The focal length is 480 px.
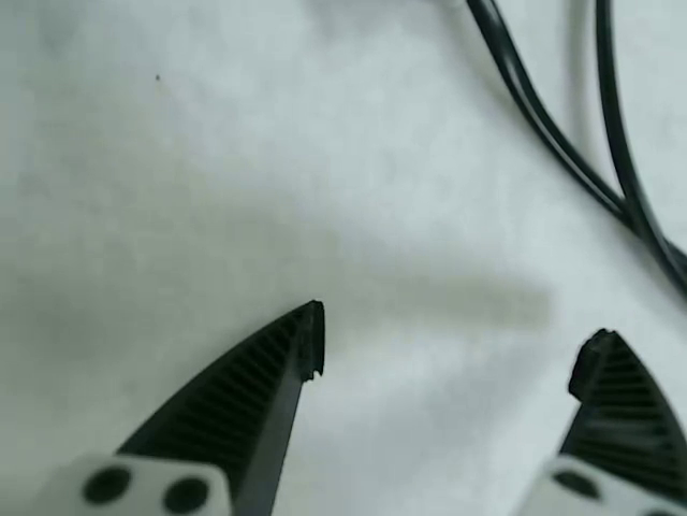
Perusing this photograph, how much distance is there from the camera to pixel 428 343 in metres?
0.134

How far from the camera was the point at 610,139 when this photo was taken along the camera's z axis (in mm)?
117

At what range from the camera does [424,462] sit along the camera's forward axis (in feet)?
0.468

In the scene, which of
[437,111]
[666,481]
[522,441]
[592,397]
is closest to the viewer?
[666,481]

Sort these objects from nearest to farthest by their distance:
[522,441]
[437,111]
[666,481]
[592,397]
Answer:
[666,481] < [592,397] < [437,111] < [522,441]

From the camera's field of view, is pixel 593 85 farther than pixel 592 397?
Yes

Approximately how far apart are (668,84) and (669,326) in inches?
2.58

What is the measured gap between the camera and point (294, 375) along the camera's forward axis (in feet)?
0.367

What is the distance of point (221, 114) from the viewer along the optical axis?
117 mm

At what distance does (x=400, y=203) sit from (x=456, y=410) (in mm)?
62

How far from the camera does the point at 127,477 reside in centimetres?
7.2

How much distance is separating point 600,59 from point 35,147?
135 millimetres

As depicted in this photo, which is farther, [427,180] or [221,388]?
[427,180]

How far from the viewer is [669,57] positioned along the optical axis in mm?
120

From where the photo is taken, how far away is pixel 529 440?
0.143m

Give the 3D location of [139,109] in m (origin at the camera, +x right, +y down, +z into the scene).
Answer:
(-0.051, -0.035, 0.115)

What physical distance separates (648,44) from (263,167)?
100 mm

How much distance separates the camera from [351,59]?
0.380ft

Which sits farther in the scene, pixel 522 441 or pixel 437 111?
pixel 522 441

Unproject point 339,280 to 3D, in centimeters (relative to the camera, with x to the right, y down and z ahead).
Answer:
(-0.3, 0.6, 12.8)

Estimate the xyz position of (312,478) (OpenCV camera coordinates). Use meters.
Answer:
(-0.011, 0.064, 0.141)

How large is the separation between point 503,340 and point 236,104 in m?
0.094
